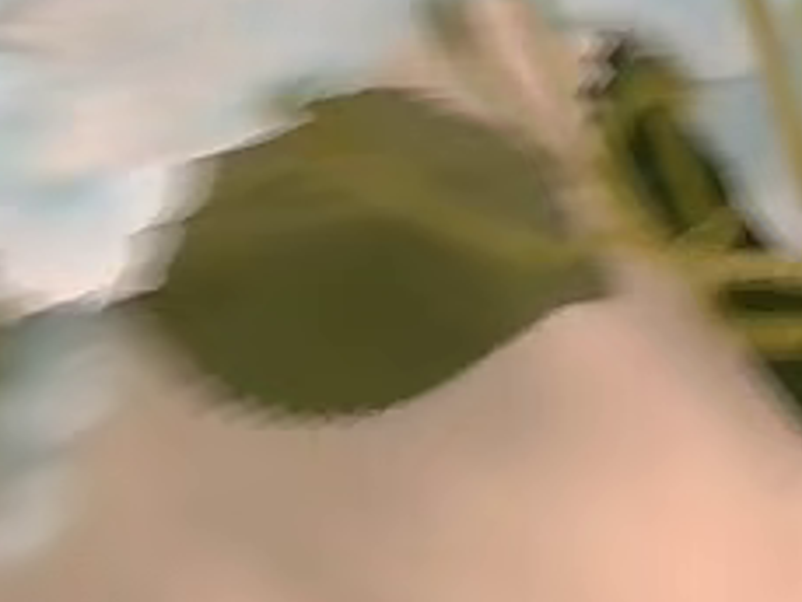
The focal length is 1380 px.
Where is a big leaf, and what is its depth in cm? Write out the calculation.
Pixel: (358, 253)
Edges: (286, 134), (429, 387)
Size in the image = √((429 - 286)² + (387 - 134)²) = 291 px
True size ≈ 4.5 cm
Depth = focal length · true size / size in the image = 1380 · 4.5 / 291 = 21.3 cm
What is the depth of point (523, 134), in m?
0.19
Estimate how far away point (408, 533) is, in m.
0.21
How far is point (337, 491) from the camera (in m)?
0.21
